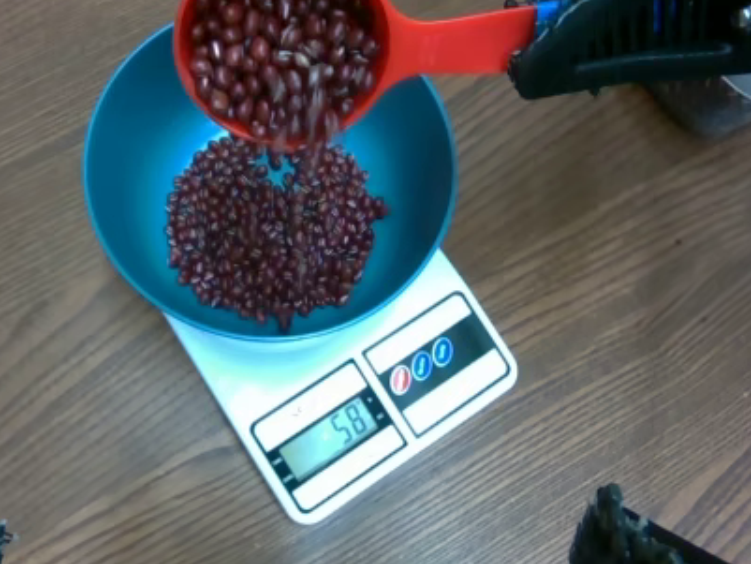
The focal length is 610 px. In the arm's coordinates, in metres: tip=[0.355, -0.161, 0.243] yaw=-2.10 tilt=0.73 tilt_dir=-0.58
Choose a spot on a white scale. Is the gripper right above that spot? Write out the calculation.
White scale: at (341, 400)
Spot straight below the gripper: (274, 498)
Error right in the image ≈ 0.035 m
Error up in the image ≈ 0.052 m
Image right, in the arm's axes = (cos(yaw), sin(yaw)) = (cos(-2.10), sin(-2.10)) = (-0.505, -0.863)
Image up, in the arm's axes = (-sin(yaw), cos(yaw)) = (0.863, -0.505)
Move = error right × image right + error up × image up = 0.035 × (-0.505, -0.863) + 0.052 × (0.863, -0.505) = (0.027, -0.056) m
Target = tip + move = (0.355, -0.161) + (0.027, -0.056) = (0.382, -0.217) m
Length of the move = √(0.027² + (-0.056)²) = 0.062 m
Lined up (within 0.02 m)? 0.062 ≥ 0.02, so no
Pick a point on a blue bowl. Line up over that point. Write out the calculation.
Blue bowl: at (150, 126)
Spot straight below the gripper: (274, 498)
Error right in the image ≈ -0.067 m
Error up in the image ≈ 0.182 m
Image right, in the arm's axes = (cos(yaw), sin(yaw)) = (cos(-2.10), sin(-2.10)) = (-0.505, -0.863)
Image up, in the arm's axes = (-sin(yaw), cos(yaw)) = (0.863, -0.505)
Move = error right × image right + error up × image up = -0.067 × (-0.505, -0.863) + 0.182 × (0.863, -0.505) = (0.191, -0.034) m
Target = tip + move = (0.355, -0.161) + (0.191, -0.034) = (0.546, -0.195) m
Length of the move = √(0.191² + (-0.034)²) = 0.194 m
Lined up before moving (within 0.02 m)? 0.194 ≥ 0.02, so no
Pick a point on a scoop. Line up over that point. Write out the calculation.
Scoop: at (467, 44)
Spot straight below the gripper: (274, 498)
Error right in the image ≈ 0.053 m
Error up in the image ≈ 0.134 m
Image right, in the arm's axes = (cos(yaw), sin(yaw)) = (cos(-2.10), sin(-2.10)) = (-0.505, -0.863)
Image up, in the arm's axes = (-sin(yaw), cos(yaw)) = (0.863, -0.505)
Move = error right × image right + error up × image up = 0.053 × (-0.505, -0.863) + 0.134 × (0.863, -0.505) = (0.089, -0.113) m
Target = tip + move = (0.355, -0.161) + (0.089, -0.113) = (0.444, -0.274) m
Length of the move = √(0.089² + (-0.113)²) = 0.144 m
Lined up before moving (within 0.02 m)? 0.144 ≥ 0.02, so no
